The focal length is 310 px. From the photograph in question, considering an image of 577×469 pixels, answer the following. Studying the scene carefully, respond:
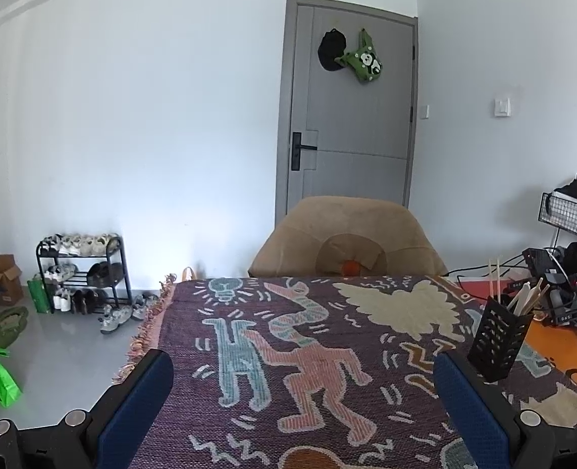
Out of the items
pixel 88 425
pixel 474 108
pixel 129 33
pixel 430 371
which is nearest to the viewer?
pixel 88 425

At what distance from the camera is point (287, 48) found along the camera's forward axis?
1651 millimetres

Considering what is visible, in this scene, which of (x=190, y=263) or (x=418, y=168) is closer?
(x=418, y=168)

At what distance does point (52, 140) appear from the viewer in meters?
1.612

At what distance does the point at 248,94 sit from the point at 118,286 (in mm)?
1499

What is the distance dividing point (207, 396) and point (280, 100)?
172.1cm

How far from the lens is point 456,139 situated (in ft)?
4.663

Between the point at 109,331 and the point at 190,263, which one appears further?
the point at 190,263

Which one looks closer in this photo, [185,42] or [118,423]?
[118,423]

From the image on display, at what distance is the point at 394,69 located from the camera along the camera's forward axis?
174.1cm

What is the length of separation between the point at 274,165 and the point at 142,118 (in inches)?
35.16

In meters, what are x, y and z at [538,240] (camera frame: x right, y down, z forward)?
(0.928, -0.002, 0.882)

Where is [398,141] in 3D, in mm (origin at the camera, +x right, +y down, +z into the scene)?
(710, -621, 1894)

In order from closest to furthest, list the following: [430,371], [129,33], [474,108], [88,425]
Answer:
[88,425]
[430,371]
[474,108]
[129,33]

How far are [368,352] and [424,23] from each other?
6.857ft

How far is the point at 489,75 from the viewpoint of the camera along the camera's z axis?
1.084 metres

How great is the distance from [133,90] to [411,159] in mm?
1848

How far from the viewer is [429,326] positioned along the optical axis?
541 millimetres

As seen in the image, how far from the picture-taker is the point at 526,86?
871mm

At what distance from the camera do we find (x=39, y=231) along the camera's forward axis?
1767 mm

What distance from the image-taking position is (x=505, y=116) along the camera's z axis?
1.027 metres

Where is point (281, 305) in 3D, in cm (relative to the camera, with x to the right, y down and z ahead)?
(-1.4, 14.2, 61.2)

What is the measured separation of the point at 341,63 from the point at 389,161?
714 mm
